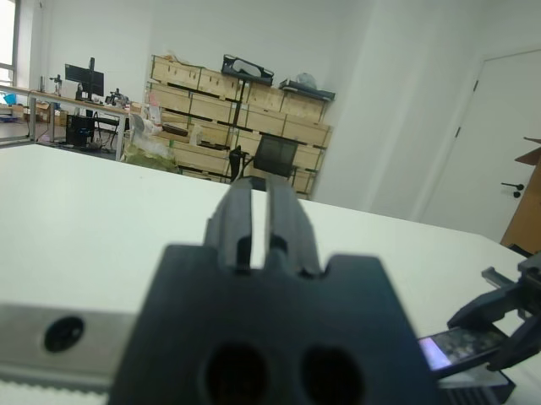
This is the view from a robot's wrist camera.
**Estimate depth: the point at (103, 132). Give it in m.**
3.69 m

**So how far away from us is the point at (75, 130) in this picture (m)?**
3.28 m

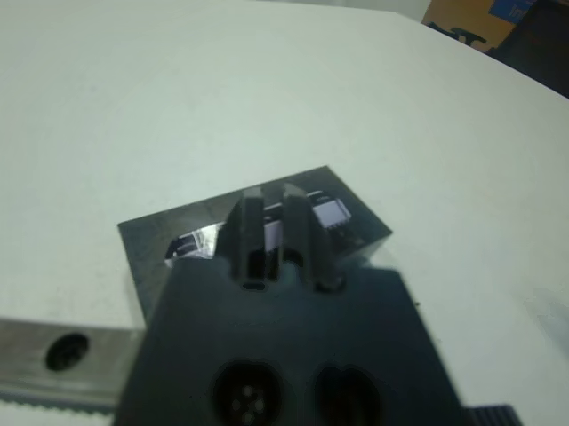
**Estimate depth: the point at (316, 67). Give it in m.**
0.33 m

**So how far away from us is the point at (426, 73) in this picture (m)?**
0.39 m

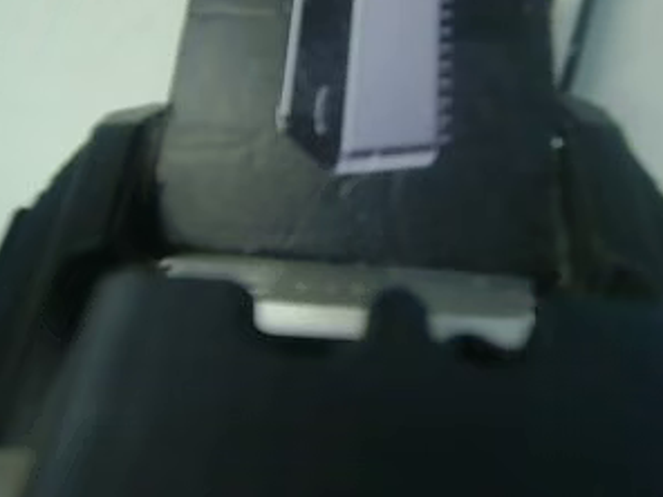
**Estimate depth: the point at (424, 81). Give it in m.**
0.09 m

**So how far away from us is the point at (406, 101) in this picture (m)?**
0.09 m

